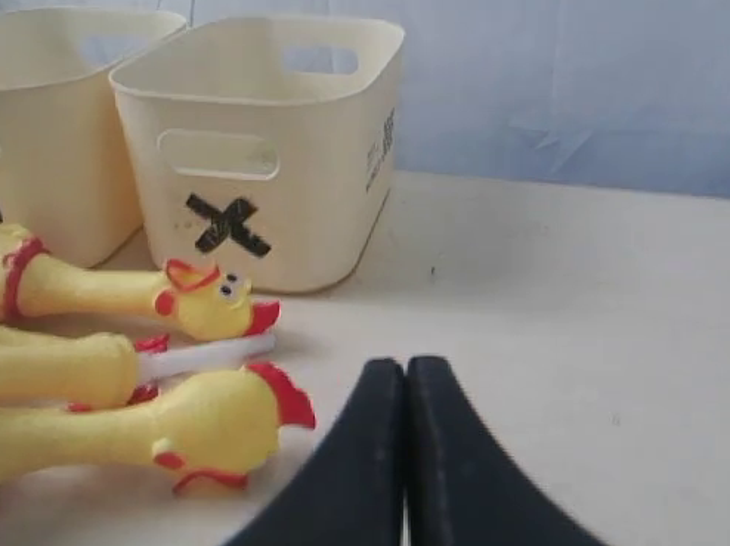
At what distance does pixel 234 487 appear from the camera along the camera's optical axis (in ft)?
1.235

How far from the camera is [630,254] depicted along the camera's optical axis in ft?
1.837

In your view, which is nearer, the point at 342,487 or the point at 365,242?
the point at 342,487

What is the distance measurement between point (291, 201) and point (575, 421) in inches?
8.66

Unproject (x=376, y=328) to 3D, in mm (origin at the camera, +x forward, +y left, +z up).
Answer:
(486, -7, -36)

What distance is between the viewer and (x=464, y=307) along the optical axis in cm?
50.3

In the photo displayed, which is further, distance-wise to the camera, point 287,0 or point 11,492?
point 287,0

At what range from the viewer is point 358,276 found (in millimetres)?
541

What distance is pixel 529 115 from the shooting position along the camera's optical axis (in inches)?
30.49

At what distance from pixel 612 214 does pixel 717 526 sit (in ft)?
1.058

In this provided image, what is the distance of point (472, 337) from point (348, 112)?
166 millimetres

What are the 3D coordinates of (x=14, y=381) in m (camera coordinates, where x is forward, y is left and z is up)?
(0.363, 0.166, -0.051)

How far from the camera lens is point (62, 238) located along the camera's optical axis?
0.533 m

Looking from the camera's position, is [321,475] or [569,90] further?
[569,90]

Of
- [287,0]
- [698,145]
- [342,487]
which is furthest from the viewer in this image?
[287,0]

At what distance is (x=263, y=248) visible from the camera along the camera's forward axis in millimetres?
499

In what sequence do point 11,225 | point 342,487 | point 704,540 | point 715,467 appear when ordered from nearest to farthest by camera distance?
point 342,487, point 704,540, point 715,467, point 11,225

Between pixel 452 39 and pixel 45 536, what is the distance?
0.596 m

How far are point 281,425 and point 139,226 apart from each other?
0.955 ft

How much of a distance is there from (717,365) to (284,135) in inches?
11.88

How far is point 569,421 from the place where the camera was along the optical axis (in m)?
0.408

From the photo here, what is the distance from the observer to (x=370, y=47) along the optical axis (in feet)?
2.100

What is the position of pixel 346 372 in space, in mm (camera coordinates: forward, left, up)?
(450, 11, -60)
